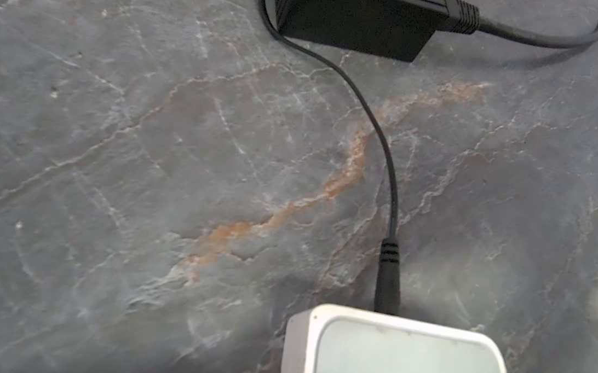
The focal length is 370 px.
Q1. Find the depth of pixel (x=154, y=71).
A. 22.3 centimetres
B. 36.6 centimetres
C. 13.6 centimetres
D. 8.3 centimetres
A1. C

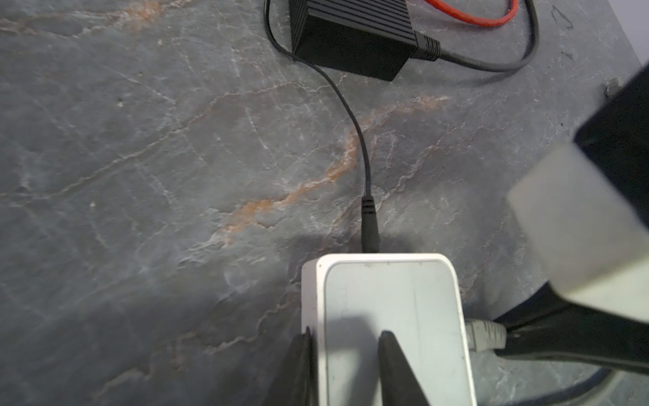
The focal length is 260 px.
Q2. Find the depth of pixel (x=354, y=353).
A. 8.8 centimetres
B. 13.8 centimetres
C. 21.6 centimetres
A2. A

